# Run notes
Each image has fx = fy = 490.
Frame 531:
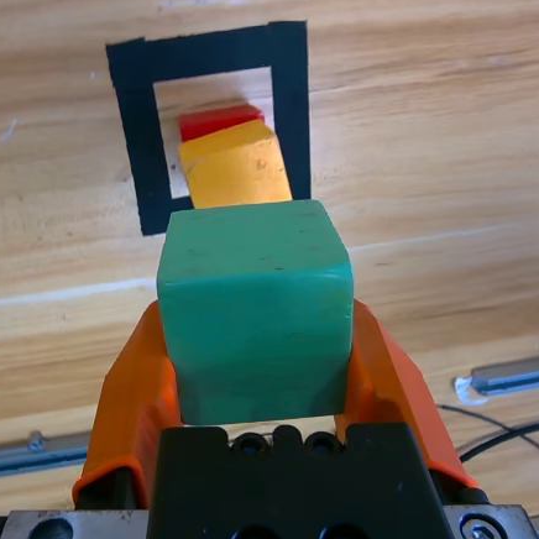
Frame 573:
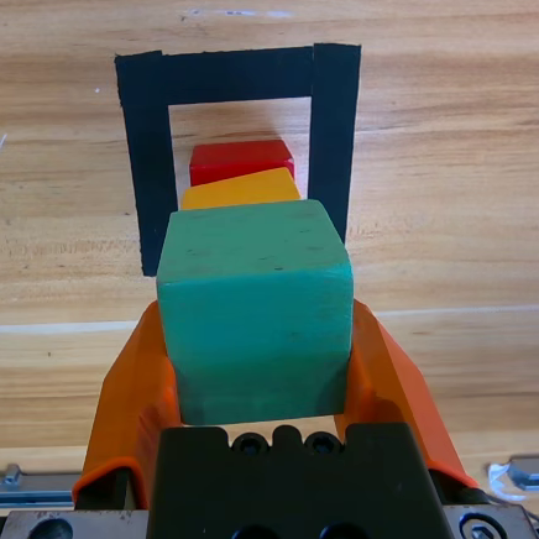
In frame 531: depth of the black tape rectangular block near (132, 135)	10 in
